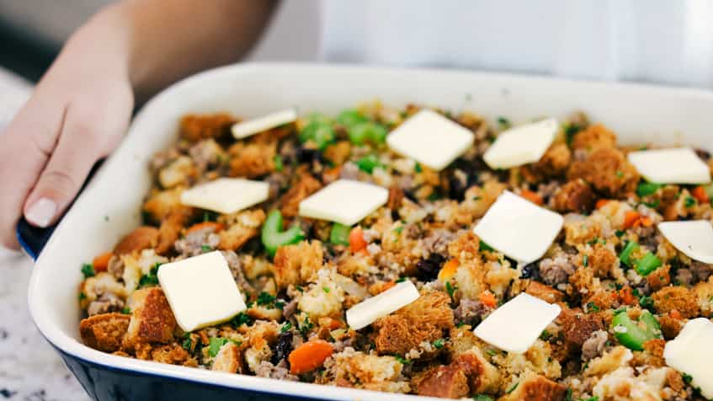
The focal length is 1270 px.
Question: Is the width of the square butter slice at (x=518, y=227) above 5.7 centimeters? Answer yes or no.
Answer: No.

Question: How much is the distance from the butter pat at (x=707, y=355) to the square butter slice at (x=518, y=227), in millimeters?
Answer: About 113 millimeters apart.

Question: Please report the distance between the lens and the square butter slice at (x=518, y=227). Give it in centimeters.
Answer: 57.8 centimeters or so.

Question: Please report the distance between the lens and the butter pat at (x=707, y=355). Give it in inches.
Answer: The depth is 19.9 inches.

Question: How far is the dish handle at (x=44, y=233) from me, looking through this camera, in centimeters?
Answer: Approximately 57.7 centimeters.

